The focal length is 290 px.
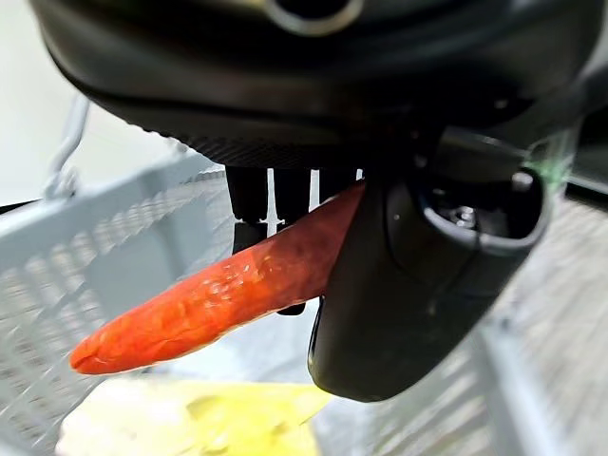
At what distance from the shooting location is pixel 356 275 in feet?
0.241

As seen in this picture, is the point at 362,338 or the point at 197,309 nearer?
the point at 362,338

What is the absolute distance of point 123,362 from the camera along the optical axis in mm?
103

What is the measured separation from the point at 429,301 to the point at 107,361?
11.1 cm

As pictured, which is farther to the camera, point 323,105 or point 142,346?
point 142,346

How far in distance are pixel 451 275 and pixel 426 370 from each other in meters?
0.039

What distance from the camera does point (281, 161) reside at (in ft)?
0.270

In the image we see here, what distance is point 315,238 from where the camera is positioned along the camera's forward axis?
0.101 meters

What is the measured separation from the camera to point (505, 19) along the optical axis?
4.5 centimetres

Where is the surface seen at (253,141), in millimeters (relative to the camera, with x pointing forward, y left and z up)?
(64, 15, 22)

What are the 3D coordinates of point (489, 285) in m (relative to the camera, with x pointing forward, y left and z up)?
(0.061, -0.036, -0.010)

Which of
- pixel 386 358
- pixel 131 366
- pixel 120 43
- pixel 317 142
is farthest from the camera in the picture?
pixel 131 366

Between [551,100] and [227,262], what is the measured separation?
0.334 feet

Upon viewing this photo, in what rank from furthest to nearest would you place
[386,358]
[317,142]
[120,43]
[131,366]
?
[131,366], [386,358], [317,142], [120,43]

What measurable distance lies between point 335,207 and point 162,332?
0.247ft

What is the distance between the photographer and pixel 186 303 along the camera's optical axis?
10.3 cm

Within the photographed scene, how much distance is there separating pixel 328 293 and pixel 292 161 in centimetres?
4.0

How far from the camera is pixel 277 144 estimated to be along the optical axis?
6.8cm

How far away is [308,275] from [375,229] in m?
0.042

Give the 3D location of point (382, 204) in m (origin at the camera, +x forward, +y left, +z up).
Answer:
(0.063, -0.014, 0.008)

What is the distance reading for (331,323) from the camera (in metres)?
0.087

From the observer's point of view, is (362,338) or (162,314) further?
(162,314)

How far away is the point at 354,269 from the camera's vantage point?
0.241ft
